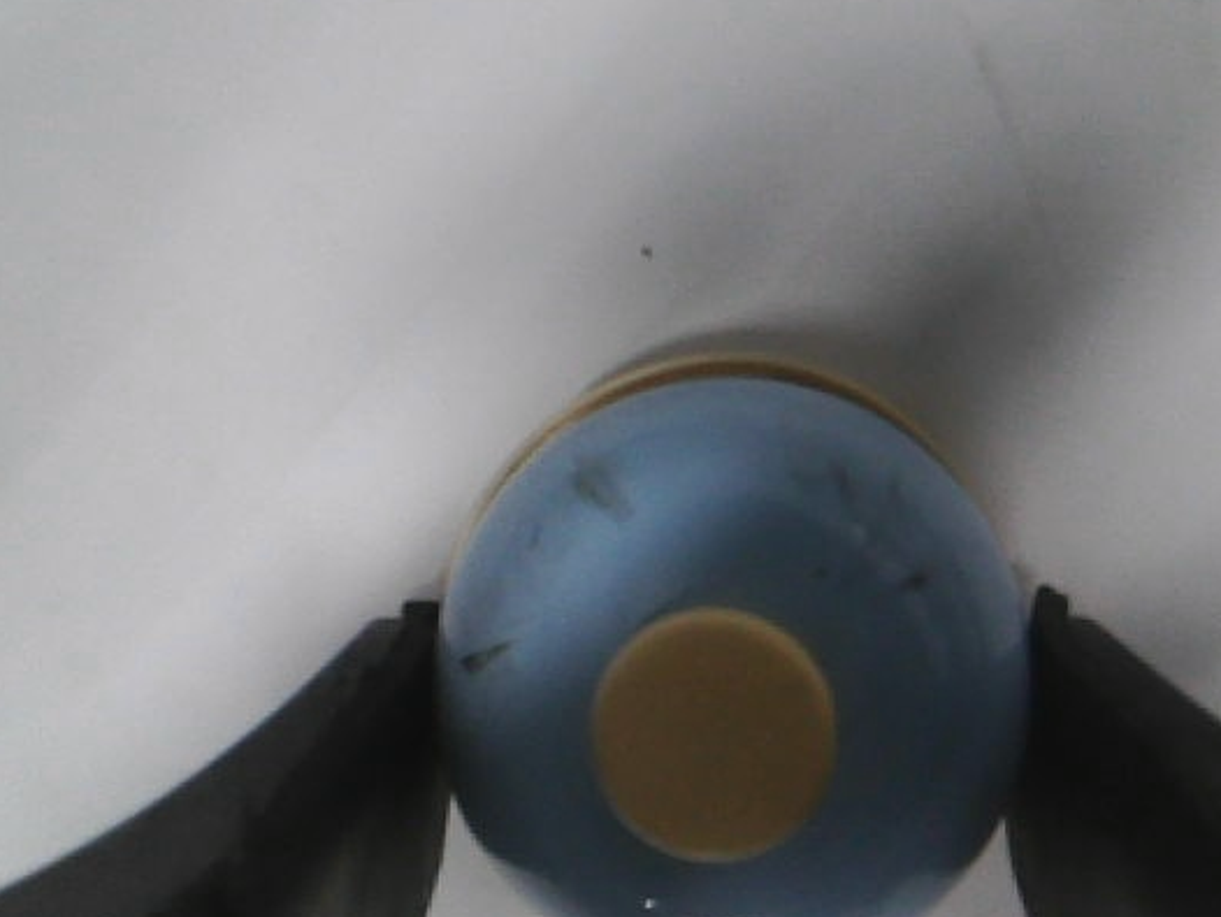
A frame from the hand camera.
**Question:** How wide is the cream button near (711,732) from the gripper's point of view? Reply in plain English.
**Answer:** It's about 0.019 m across.

